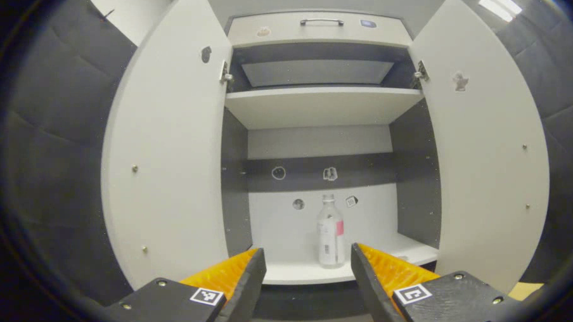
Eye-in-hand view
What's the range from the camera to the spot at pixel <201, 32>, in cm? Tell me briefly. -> Looks like 28.4 centimetres.
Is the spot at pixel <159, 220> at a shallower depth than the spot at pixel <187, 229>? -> yes
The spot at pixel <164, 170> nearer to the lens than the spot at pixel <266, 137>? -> yes
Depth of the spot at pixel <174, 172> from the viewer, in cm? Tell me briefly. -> Maybe 25.9 centimetres.
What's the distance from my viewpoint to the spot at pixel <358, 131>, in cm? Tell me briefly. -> About 64.3 centimetres from the camera.
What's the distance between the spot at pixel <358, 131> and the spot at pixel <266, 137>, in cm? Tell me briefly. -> About 30.8 centimetres apart.
